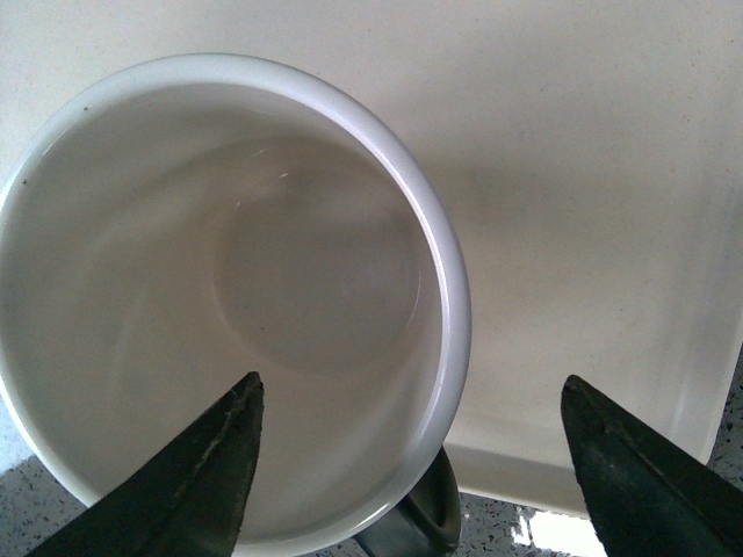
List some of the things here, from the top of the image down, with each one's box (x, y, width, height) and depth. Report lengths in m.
- white tray: [0, 0, 743, 513], 0.155 m
- white ceramic mug: [0, 55, 470, 501], 0.130 m

